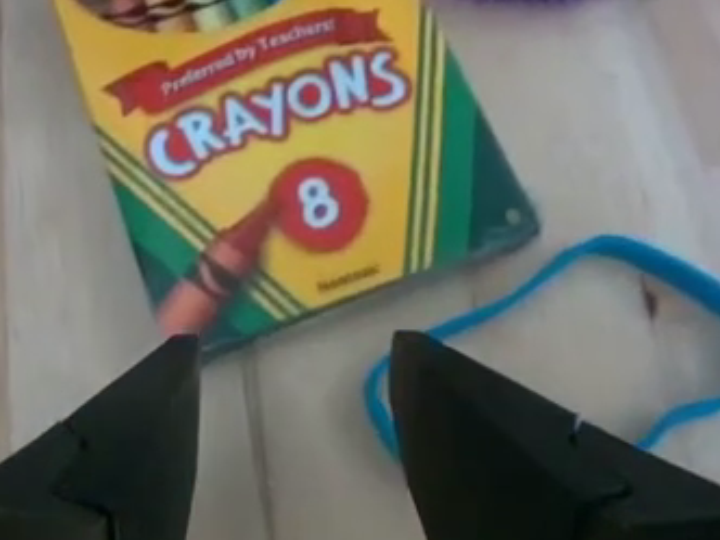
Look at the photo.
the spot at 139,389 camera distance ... 8.0 cm.
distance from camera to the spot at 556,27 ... 16.0 cm.
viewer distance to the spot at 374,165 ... 13.3 cm.
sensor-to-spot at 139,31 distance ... 13.8 cm.
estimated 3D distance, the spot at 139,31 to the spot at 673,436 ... 12.7 cm.
